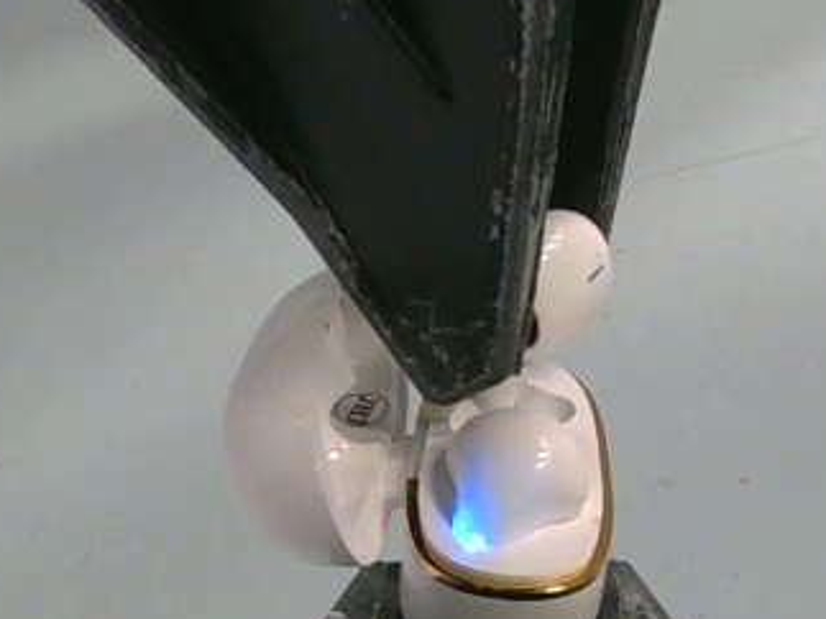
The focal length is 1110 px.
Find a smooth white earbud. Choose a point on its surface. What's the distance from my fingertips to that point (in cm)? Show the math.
Where the fingertips would meet: pixel (509, 592), depth ≈ 14.9 cm
Smooth white earbud: pixel (579, 251), depth ≈ 13.1 cm
Forward = object depth - fingertip depth = 13.1 - 14.9 = -1.8 cm
Right of the fingertips ≈ 0.8 cm
Down from the fingertips ≈ -4.3 cm
Straight-line distance = √(forward² + right² + down²) = √((-1.8)² + 0.8² + (-4.3)²) = 4.7 cm
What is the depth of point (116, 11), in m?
0.111
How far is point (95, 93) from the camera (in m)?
0.523
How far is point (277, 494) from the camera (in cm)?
14.1
